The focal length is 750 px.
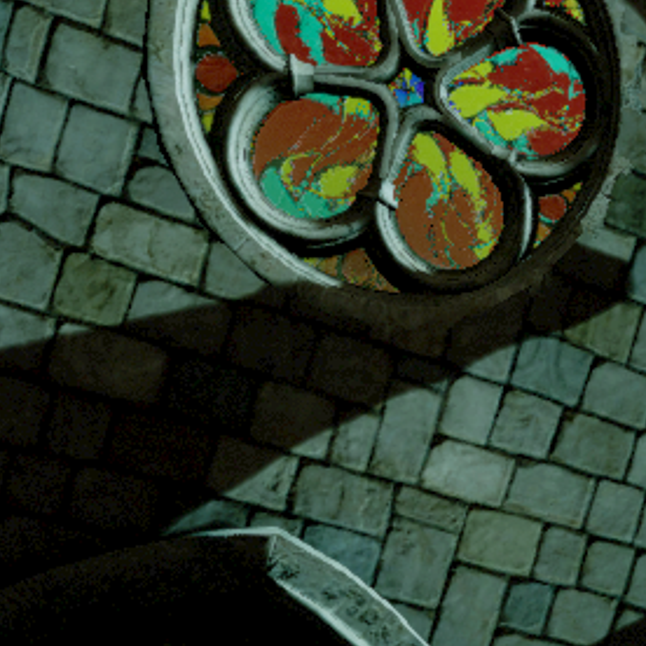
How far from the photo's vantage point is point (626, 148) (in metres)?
4.88

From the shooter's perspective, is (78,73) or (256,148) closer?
(78,73)

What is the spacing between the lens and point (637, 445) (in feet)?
15.5

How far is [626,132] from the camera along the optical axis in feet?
16.0

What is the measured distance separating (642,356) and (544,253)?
0.96 meters

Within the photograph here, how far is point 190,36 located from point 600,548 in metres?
4.07

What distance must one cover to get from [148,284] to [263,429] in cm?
107

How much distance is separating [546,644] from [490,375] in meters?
1.88

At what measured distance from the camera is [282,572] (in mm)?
4458

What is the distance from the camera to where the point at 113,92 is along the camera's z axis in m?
4.82

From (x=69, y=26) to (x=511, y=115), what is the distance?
7.48 m

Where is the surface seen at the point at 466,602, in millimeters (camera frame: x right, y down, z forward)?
(952, 1853, 4639)

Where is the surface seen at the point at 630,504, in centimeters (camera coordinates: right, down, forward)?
(211, 123, 471)

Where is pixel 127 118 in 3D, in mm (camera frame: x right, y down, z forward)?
(-1042, -1104, 4826)

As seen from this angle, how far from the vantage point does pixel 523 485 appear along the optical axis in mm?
4704

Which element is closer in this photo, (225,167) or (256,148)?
(225,167)

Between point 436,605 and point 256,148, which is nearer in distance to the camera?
point 436,605

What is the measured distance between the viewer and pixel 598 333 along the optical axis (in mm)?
4786

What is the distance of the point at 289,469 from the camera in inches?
184

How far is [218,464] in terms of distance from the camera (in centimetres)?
468

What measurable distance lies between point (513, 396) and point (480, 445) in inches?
15.3
